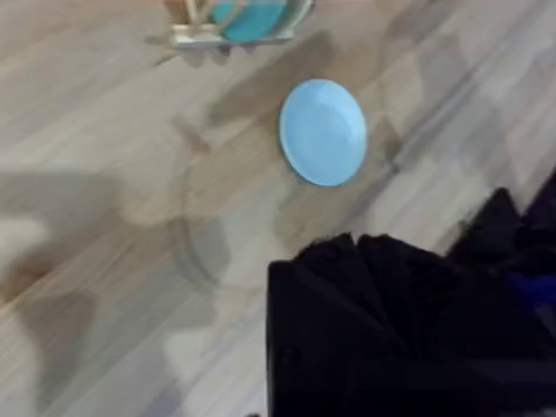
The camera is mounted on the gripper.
Operator: need distance the point at (425, 50) to the blue plate at (322, 131)
[cm] Leave out the unit.
Robot: 21.5
Operator: Distance from camera: which is greater, the blue plate at (322, 131) or the point at (425, 50)?
Robot: point at (425, 50)
Operator: Less than 20cm from the camera: is that where the point at (269, 161) is?
Robot: No.
Operator: Measure the straight-line distance from the point at (251, 92) to the point at (123, 282). [cm] Leave out the unit.
Robot: 21.7
Operator: distance from the point at (217, 339) to the point at (188, 324) (cm)? Leave out the unit.
Robot: 3.3
